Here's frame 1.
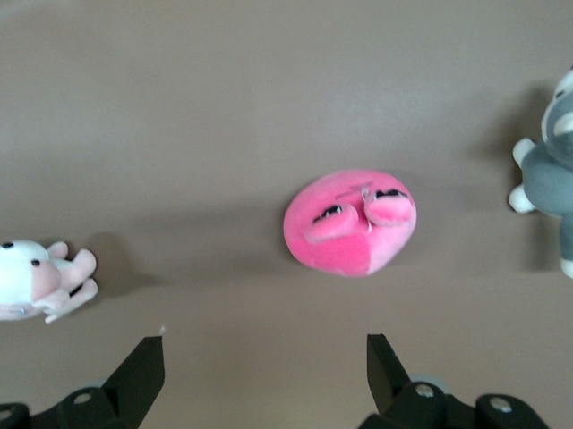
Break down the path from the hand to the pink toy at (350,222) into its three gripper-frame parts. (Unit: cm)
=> right 8.1 cm, up 2.8 cm, forward 22.0 cm
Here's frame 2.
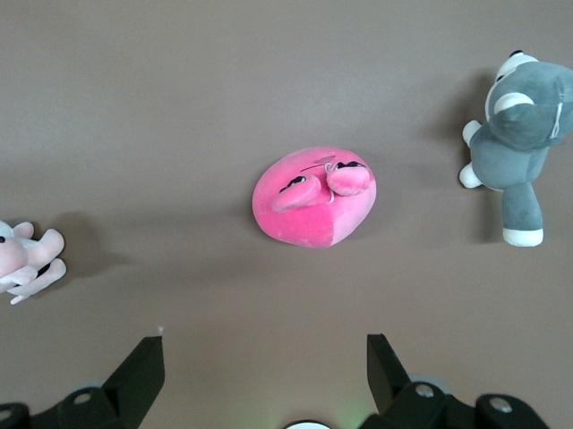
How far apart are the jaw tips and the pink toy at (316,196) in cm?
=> 29.3 cm
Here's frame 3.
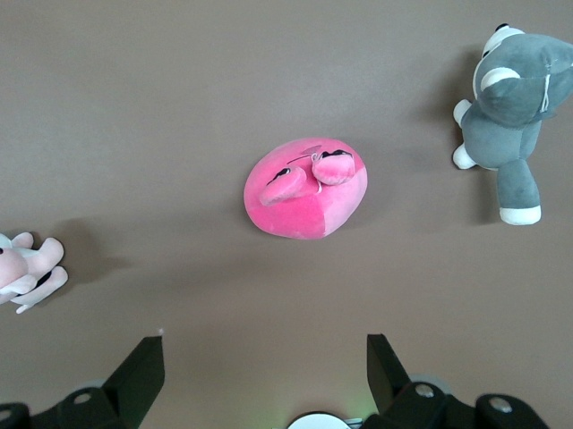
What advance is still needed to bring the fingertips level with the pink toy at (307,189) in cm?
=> 28.6 cm
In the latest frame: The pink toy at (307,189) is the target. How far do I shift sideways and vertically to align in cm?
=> right 3.8 cm, up 6.0 cm
